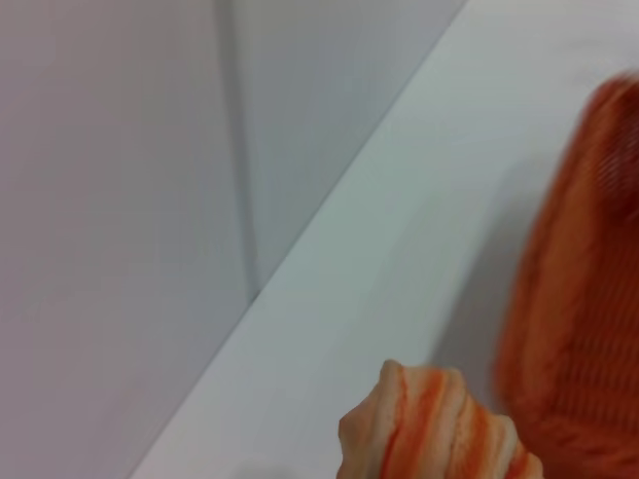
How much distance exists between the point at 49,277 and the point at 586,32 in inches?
23.17

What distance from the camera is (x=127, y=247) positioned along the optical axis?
0.921ft

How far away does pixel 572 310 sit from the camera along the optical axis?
0.385 meters

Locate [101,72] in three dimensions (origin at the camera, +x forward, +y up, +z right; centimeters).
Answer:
(22.7, 6.0, -7.9)

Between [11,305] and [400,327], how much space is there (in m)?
0.249

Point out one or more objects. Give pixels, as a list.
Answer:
- bread [442,431]

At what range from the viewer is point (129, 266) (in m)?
0.288

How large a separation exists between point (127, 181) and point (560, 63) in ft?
1.589

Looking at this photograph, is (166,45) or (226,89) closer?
(166,45)

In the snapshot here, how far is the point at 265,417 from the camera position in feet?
1.229

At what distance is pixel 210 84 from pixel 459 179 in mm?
267

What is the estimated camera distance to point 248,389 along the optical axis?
38.7cm

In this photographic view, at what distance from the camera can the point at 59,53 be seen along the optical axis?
0.207m

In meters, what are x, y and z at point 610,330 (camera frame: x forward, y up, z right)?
(0.383, -0.055, 0.175)

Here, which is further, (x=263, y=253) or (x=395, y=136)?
(x=395, y=136)

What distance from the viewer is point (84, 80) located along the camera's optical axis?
22.2 centimetres

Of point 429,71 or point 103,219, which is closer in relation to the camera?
point 103,219

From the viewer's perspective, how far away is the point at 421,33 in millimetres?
568
